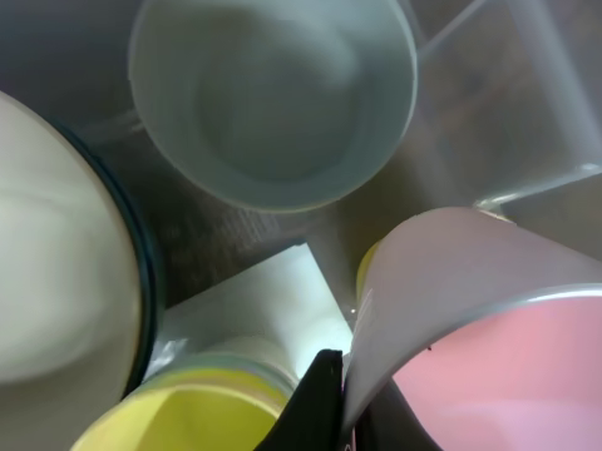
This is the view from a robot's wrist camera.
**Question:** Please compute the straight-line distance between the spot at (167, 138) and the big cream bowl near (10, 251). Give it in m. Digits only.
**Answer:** 0.098

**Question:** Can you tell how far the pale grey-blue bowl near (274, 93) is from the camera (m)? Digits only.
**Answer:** 0.227

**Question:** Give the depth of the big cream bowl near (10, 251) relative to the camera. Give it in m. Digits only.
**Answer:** 0.205

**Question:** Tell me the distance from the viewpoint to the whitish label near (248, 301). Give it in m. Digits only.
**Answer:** 0.234

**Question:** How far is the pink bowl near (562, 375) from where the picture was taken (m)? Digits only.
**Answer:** 0.114

